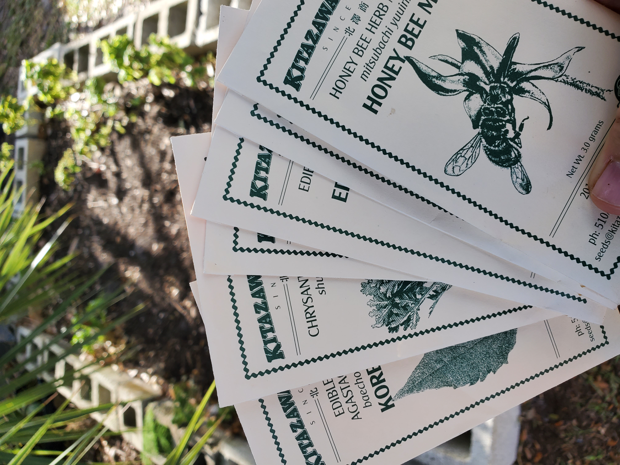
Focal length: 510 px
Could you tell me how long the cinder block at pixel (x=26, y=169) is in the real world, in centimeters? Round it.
Approx. 36 cm

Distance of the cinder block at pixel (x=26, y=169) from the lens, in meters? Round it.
Approx. 2.55 m

